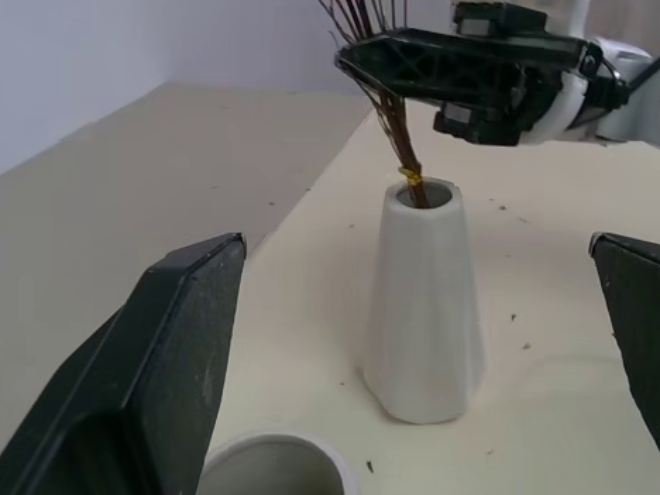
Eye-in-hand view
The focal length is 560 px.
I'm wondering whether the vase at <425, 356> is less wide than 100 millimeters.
Yep

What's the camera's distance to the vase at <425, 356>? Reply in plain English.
Measured from the camera, the vase at <425, 356> is 310 millimeters away.

